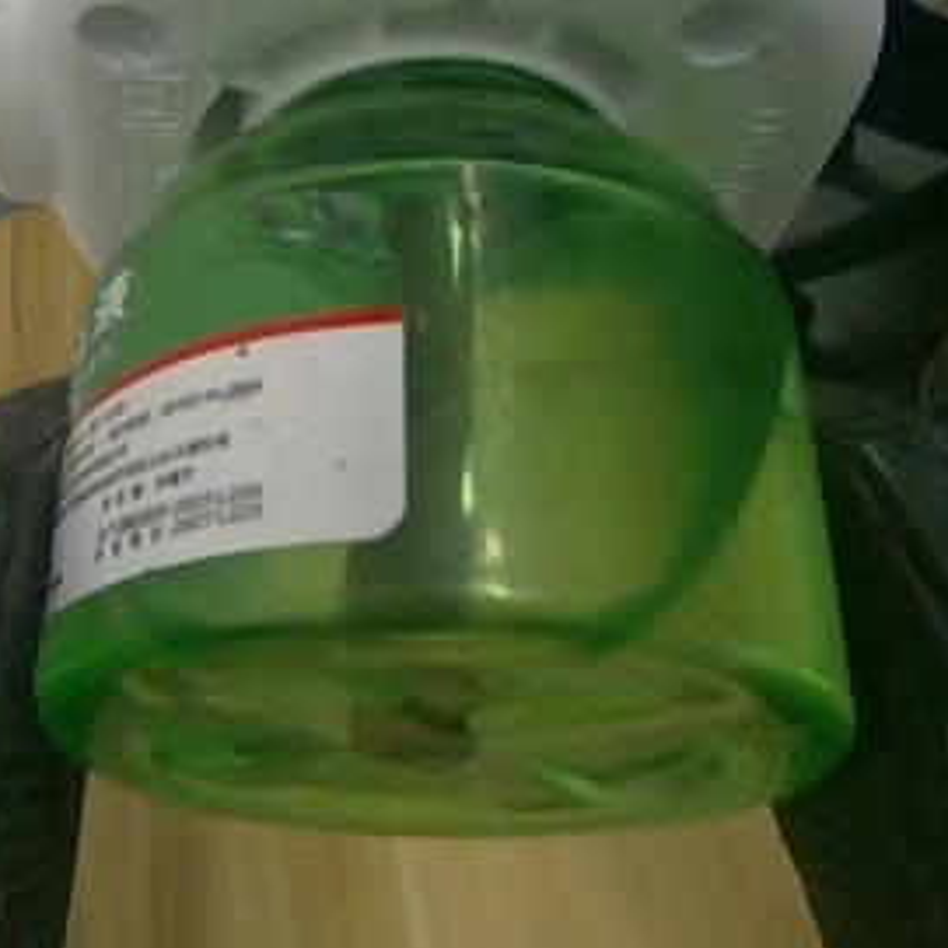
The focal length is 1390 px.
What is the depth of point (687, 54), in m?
0.077
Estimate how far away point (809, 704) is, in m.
0.064
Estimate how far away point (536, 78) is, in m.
0.080
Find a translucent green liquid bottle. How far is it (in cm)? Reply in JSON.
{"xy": [442, 533], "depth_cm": 5.9}
